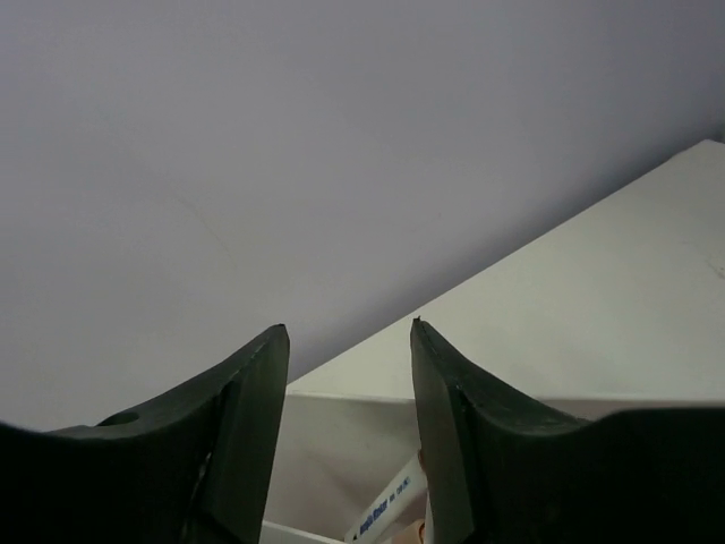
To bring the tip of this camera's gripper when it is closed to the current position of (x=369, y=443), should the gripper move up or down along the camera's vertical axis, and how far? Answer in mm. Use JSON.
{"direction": "down", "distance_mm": 48}

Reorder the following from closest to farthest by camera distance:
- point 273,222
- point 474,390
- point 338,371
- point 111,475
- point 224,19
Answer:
point 111,475 < point 474,390 < point 224,19 < point 273,222 < point 338,371

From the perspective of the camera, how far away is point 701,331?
0.898 feet

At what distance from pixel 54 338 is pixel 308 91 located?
0.908ft

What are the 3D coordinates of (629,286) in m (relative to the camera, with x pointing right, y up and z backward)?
(0.192, -0.008, -0.322)

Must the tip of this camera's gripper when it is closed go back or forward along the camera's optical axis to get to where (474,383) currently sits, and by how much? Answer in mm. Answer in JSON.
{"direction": "back", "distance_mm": 57}

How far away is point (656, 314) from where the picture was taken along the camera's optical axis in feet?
0.97

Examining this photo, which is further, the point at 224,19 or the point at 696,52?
the point at 696,52

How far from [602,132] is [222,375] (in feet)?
1.37

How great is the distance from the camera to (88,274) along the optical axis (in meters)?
0.34

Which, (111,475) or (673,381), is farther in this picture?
(673,381)

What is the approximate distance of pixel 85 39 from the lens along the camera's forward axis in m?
0.27

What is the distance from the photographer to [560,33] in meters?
0.35

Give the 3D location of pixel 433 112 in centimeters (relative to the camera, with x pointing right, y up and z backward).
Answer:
(5.4, 12.8, -35.1)

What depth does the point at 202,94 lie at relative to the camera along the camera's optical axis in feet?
0.99

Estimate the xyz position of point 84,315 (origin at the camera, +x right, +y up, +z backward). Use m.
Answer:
(-0.221, -0.032, -0.350)

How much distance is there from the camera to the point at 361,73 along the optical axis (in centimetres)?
32.3

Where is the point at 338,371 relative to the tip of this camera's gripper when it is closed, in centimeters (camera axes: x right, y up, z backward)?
(-1.8, -6.3, -23.4)

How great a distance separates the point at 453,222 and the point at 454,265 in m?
0.04

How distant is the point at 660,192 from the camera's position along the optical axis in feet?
1.25

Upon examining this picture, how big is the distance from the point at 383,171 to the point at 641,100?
247mm

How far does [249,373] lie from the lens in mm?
99

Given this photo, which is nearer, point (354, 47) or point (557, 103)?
point (354, 47)

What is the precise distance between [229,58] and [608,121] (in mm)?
326

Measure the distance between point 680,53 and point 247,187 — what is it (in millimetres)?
388

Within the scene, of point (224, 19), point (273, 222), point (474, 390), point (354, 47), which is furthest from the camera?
point (273, 222)

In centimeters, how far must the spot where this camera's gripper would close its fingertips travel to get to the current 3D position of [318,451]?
7.9
